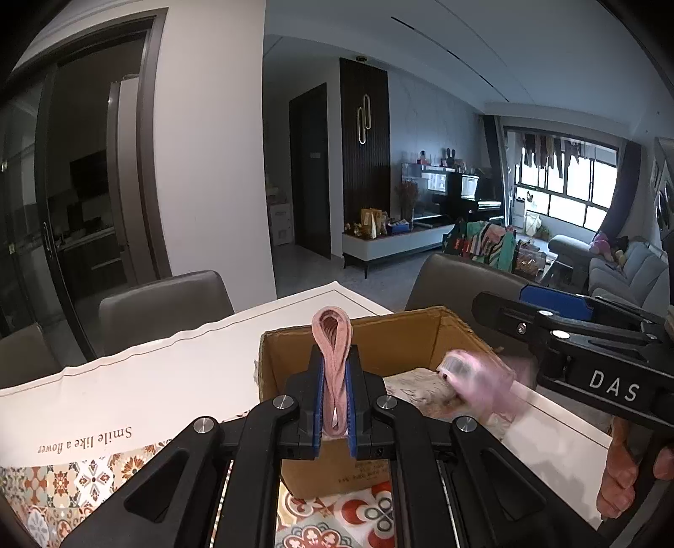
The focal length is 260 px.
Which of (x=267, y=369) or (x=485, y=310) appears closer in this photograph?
(x=485, y=310)

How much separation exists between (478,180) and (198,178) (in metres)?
4.158

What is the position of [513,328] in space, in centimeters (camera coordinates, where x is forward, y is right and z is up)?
(9.8, 8.3, -1.9)

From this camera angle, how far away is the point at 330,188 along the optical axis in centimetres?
267.3

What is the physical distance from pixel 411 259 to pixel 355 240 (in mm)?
867

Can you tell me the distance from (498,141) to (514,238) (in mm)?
3749

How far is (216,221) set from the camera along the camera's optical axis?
3.991 feet

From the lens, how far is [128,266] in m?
1.185

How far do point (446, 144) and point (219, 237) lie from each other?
3.399 metres

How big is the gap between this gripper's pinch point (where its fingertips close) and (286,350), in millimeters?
174

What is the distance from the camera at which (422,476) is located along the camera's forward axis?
0.050m

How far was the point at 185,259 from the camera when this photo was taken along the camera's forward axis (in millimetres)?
1187

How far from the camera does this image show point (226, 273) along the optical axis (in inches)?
53.18

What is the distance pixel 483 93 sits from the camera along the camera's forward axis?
105.74 inches

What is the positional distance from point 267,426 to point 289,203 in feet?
12.078

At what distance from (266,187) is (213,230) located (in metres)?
2.621

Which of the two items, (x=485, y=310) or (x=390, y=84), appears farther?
(x=390, y=84)

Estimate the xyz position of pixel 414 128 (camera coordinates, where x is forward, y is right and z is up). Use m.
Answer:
(2.695, 1.001, 1.972)

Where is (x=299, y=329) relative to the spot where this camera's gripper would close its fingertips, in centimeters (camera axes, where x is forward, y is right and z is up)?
(15.7, -3.9, -1.3)

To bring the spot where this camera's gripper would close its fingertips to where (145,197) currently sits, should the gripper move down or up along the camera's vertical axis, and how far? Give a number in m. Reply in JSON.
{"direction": "up", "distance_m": 0.465}

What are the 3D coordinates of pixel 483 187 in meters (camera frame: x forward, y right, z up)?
(3.696, 2.569, 1.703)

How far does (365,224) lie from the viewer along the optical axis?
8.048ft

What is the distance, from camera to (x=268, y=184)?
11.817 feet

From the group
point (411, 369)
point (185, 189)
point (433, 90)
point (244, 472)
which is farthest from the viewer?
point (433, 90)

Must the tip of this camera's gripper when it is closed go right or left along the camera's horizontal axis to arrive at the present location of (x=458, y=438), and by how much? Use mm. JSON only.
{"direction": "right", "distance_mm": 38}

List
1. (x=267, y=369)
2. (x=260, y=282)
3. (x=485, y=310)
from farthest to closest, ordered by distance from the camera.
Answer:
(x=260, y=282), (x=267, y=369), (x=485, y=310)

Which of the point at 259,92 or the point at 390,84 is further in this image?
the point at 390,84
